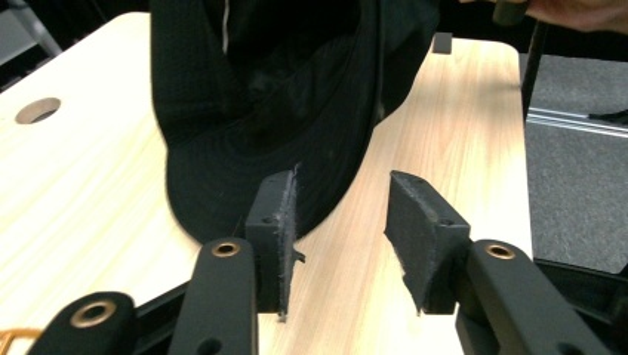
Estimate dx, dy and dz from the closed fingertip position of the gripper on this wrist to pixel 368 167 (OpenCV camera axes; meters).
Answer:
(0.037, -0.016, 0.164)

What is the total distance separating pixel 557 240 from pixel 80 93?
1097 mm

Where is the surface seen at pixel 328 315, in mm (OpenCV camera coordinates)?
(9, 89, 206)

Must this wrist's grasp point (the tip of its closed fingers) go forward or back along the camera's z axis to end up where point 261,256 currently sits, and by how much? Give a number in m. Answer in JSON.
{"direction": "back", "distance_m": 0.039}

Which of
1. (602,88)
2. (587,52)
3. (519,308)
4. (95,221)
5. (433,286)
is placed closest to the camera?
(519,308)

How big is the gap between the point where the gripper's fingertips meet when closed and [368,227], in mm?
136

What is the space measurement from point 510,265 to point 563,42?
1.378 m

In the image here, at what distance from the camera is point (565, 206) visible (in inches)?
36.62

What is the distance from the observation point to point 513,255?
0.220ft

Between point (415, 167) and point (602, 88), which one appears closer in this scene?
point (415, 167)

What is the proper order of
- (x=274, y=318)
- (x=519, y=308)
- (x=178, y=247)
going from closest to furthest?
(x=519, y=308)
(x=274, y=318)
(x=178, y=247)

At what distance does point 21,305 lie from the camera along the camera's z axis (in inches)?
8.86

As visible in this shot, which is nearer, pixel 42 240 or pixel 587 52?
pixel 42 240

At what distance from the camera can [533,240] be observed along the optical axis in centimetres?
87.5

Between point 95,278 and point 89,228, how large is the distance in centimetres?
4.9

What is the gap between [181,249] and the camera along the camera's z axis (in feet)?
0.798

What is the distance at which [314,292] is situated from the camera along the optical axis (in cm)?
21.6

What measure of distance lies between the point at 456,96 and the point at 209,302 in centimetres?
33.4

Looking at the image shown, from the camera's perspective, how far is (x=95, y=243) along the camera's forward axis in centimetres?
25.2

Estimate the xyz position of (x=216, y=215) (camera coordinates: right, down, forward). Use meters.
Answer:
(-0.074, 0.029, 0.244)

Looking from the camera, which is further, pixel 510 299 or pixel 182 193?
pixel 182 193

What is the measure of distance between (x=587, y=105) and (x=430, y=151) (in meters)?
1.283

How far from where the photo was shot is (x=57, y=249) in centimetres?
25.1

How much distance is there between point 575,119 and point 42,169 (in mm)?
1456

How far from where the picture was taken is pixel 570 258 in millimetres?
836

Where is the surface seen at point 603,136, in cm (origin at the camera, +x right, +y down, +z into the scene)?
(97.4, -13.8, 107.4)

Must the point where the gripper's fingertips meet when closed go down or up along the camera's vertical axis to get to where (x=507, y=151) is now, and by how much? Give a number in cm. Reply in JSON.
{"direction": "up", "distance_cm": 3.0}
